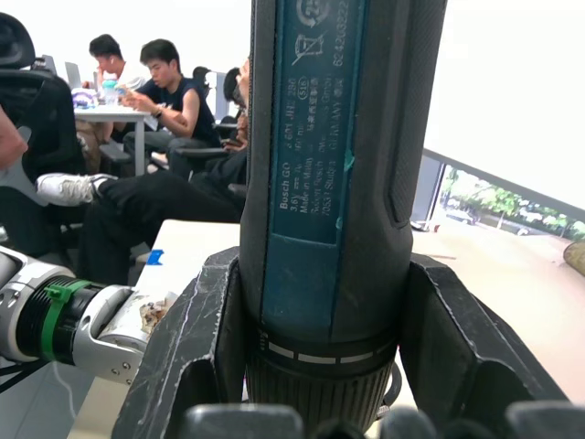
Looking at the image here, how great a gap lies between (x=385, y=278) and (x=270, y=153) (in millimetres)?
33

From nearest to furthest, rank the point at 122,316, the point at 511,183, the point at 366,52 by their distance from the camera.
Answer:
the point at 366,52 → the point at 122,316 → the point at 511,183

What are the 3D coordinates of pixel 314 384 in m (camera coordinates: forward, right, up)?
(0.076, 0.005, -0.035)

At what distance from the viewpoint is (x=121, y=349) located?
8.70 inches

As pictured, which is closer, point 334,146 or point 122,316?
point 334,146

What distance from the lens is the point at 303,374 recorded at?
7.5 cm

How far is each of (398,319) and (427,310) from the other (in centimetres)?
1.1

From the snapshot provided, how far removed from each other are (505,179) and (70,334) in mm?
1004

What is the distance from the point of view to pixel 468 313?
2.50 inches

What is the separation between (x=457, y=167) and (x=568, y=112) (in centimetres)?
36.5

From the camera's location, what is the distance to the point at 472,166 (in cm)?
106.9

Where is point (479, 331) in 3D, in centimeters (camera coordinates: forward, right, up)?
(6.0, 3.1, -1.9)

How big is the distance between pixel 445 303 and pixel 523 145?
3.388 ft

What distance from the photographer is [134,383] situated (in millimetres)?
56

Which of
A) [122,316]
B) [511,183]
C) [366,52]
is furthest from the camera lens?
[511,183]

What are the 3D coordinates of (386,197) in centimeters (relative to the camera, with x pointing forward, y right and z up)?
(6.5, 1.7, 0.4)

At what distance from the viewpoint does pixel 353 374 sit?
0.247 ft

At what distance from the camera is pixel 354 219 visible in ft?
0.208

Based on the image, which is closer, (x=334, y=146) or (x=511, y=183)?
(x=334, y=146)

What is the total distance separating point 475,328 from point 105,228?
123.5 centimetres

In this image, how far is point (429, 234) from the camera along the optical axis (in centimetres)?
68.7

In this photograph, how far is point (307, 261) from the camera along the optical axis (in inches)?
2.63
